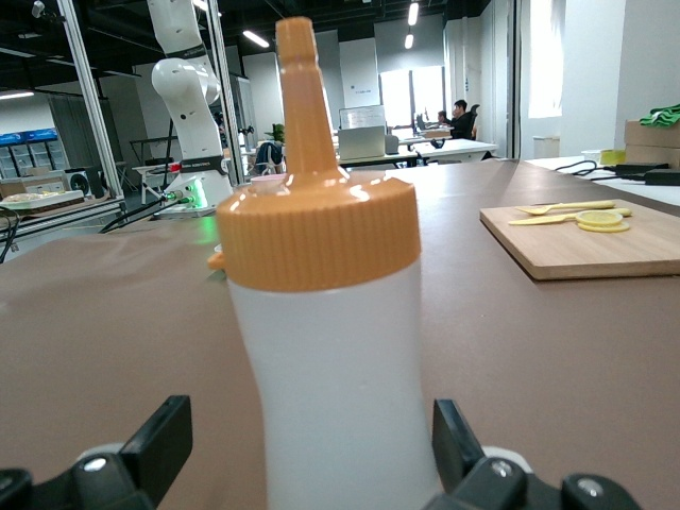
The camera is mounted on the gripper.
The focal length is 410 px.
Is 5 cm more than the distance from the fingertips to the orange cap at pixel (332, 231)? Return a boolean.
False
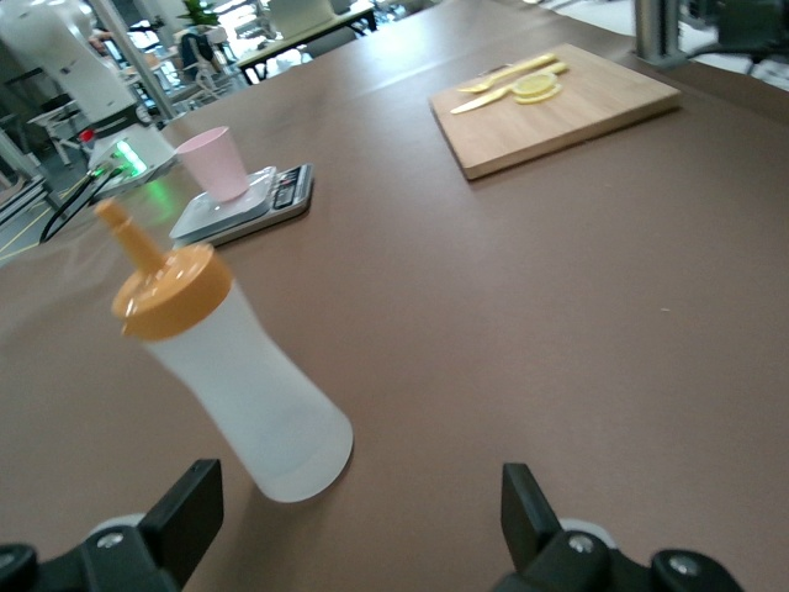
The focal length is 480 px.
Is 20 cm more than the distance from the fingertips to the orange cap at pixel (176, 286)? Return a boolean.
True
